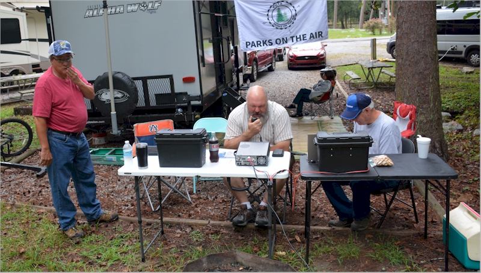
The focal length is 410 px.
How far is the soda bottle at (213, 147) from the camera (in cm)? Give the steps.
Endpoints: (213, 131), (214, 162)
Physical size ~ 24.8 cm
Apparent size = sqrt((214 - 213)**2 + (162 - 131)**2) = 31 px
Distance from the camera = focal length * physical size / apparent size = 410 * 24.8 / 31 = 328.0 cm
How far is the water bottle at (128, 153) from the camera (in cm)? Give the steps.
Endpoints: (126, 140), (128, 163)
Physical size ~ 19.0 cm
Apparent size = sqrt((128 - 126)**2 + (163 - 140)**2) = 23 px
Distance from the camera = focal length * physical size / apparent size = 410 * 19.0 / 23 = 338.7 cm
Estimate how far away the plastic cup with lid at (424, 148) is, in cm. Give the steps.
Endpoints: (424, 137), (419, 158)
Physical size ~ 16.7 cm
Apparent size = sqrt((424 - 419)**2 + (158 - 137)**2) = 22 px
Distance from the camera = focal length * physical size / apparent size = 410 * 16.7 / 22 = 311.2 cm
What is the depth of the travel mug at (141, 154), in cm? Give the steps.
Endpoints: (141, 142), (142, 169)
Physical size ~ 20.7 cm
Apparent size = sqrt((142 - 141)**2 + (169 - 142)**2) = 27 px
Distance from the camera = focal length * physical size / apparent size = 410 * 20.7 / 27 = 314.3 cm
